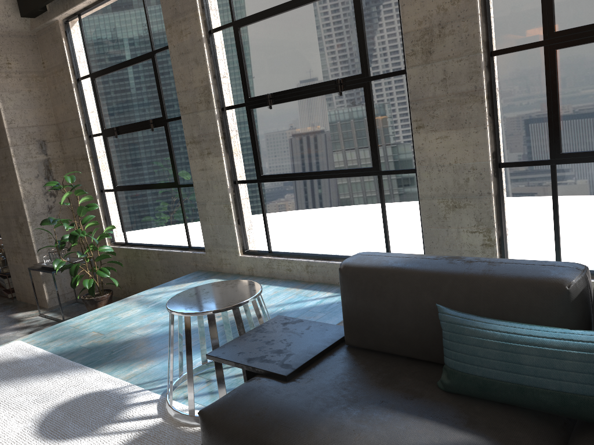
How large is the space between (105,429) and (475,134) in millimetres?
2446

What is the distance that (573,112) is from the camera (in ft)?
8.76

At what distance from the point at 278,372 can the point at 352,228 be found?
213 centimetres

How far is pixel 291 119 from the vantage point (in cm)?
388

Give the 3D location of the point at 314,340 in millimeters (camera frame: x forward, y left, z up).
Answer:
(1946, -65, -447)

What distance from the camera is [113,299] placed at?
19.7 feet

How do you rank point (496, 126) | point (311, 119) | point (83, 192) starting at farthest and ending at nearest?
point (83, 192)
point (311, 119)
point (496, 126)

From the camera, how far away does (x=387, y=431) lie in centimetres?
132

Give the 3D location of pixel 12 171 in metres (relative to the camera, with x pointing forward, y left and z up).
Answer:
(5.81, 3.21, 0.57)

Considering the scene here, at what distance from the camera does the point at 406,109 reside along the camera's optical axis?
326 centimetres

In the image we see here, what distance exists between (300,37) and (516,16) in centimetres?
148

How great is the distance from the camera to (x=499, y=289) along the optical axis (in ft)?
4.88

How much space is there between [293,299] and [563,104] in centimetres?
208

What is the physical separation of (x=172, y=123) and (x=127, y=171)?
1.01 metres

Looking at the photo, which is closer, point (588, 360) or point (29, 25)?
point (588, 360)

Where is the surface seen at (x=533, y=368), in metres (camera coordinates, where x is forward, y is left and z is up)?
(1.28, -0.59, -0.36)

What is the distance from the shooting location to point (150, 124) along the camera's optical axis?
497 centimetres

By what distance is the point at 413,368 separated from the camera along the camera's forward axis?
1664 millimetres

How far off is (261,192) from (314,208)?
556 mm

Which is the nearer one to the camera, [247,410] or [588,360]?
[588,360]

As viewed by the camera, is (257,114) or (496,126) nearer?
(496,126)

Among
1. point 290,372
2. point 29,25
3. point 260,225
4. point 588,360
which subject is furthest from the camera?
point 29,25

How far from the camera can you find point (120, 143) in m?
5.43
